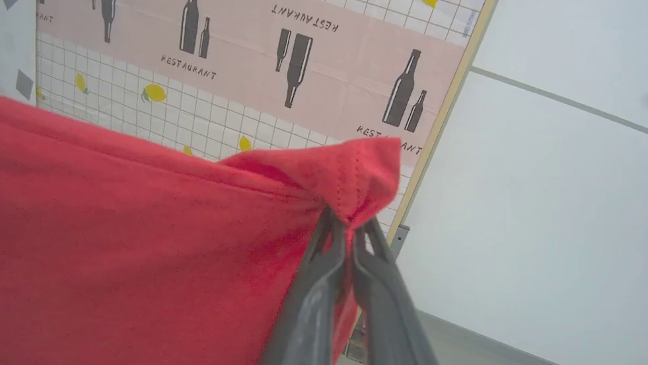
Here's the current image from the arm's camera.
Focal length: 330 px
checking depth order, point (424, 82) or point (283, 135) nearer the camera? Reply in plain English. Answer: Point (424, 82) is nearer the lens.
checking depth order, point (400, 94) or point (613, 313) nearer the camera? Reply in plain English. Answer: Point (400, 94) is nearer the lens.
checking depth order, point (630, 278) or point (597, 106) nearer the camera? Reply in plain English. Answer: Point (597, 106) is nearer the lens.
